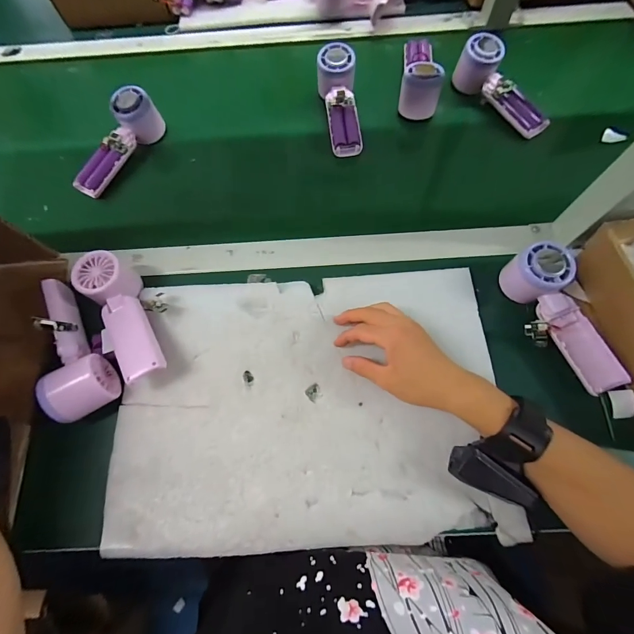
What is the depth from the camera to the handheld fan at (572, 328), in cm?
35.7
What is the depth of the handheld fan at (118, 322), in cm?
37.6
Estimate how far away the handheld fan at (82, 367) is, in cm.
36.3
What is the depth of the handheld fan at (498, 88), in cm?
48.8
